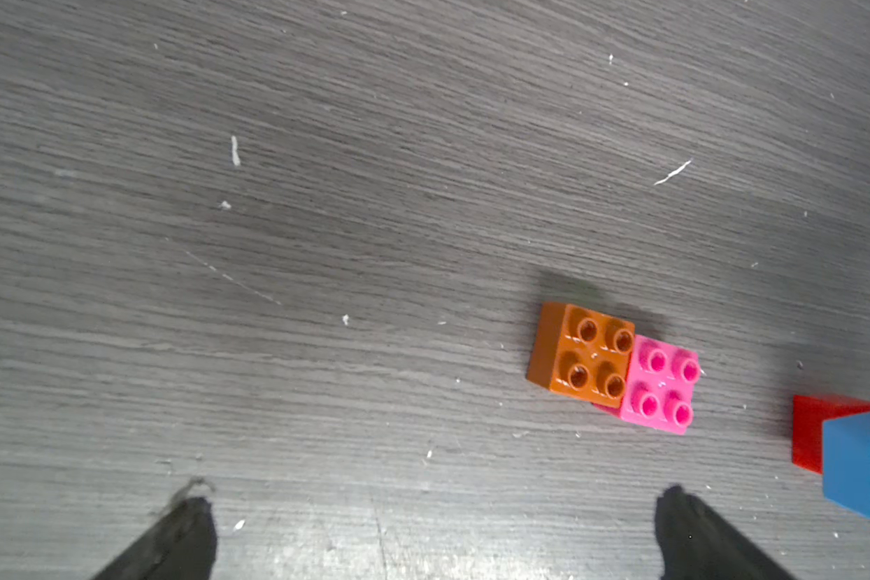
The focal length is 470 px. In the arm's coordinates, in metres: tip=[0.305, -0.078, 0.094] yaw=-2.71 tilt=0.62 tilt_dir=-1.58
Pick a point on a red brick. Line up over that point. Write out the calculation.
Red brick: pixel (807, 429)
Going straight down, the gripper lands at: (367, 426)
Gap right in the picture ≈ 0.206 m
Gap up in the picture ≈ -0.014 m
Picture right, in the arm's axes = (cos(yaw), sin(yaw)) = (cos(-2.71), sin(-2.71)) = (-0.908, -0.418)
Picture up, in the arm's axes = (-sin(yaw), cos(yaw)) = (0.418, -0.908)
Move = gap right × picture right + gap up × picture up = 0.206 × (-0.908, -0.418) + (-0.014) × (0.418, -0.908) = (-0.193, -0.073) m
New position = tip + move = (0.305, -0.078) + (-0.193, -0.073) = (0.112, -0.151) m
Length of the move = √((-0.193)² + (-0.073)²) = 0.206 m
Already lined up (within 0.02 m)? 0.206 ≥ 0.02, so no
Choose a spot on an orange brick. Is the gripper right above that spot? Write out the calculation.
Orange brick: pixel (583, 352)
Going straight down, the gripper lands at: (367, 426)
Gap right in the picture ≈ 0.078 m
Gap up in the picture ≈ 0.024 m
Picture right, in the arm's axes = (cos(yaw), sin(yaw)) = (cos(-2.71), sin(-2.71)) = (-0.908, -0.418)
Picture up, in the arm's axes = (-sin(yaw), cos(yaw)) = (0.418, -0.908)
Move = gap right × picture right + gap up × picture up = 0.078 × (-0.908, -0.418) + 0.024 × (0.418, -0.908) = (-0.061, -0.054) m
New position = tip + move = (0.305, -0.078) + (-0.061, -0.054) = (0.244, -0.132) m
Length of the move = √((-0.061)² + (-0.054)²) = 0.081 m
Lined up (within 0.02 m)? 0.081 ≥ 0.02, so no
